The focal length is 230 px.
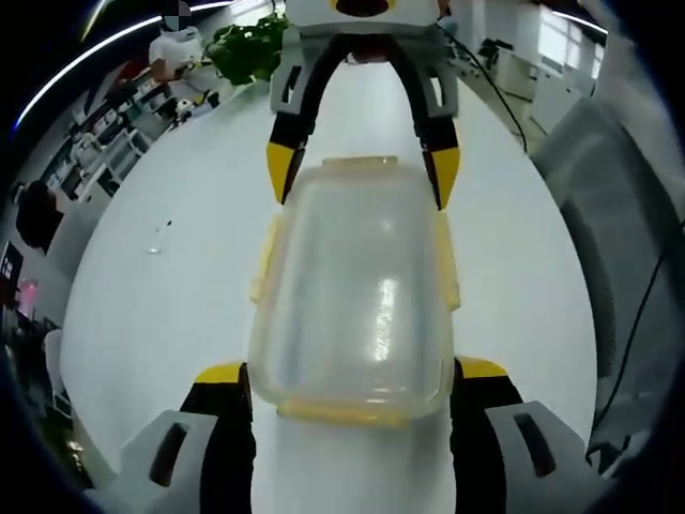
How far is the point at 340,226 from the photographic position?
0.20 metres

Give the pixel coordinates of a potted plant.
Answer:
(248,48)

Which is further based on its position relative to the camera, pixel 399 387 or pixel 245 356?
pixel 245 356

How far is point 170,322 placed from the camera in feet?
0.66

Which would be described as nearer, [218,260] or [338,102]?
[218,260]

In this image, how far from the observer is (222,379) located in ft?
0.25

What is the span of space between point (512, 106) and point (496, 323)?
3.31m

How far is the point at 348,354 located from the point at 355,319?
1.07 inches

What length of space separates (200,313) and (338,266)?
0.16 m

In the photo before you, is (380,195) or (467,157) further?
(467,157)

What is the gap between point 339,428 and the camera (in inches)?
5.52

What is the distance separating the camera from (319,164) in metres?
0.29

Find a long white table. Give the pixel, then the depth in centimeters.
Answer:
[161, 321], 20.4 centimeters

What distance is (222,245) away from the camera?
245mm

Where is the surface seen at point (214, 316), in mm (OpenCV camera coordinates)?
(-138, 60, 200)

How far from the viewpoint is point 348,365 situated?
5.78 inches

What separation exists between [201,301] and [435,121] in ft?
0.89

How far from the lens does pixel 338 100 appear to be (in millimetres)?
409

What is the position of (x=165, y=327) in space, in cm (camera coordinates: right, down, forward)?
(-22.2, 8.4, 20.0)
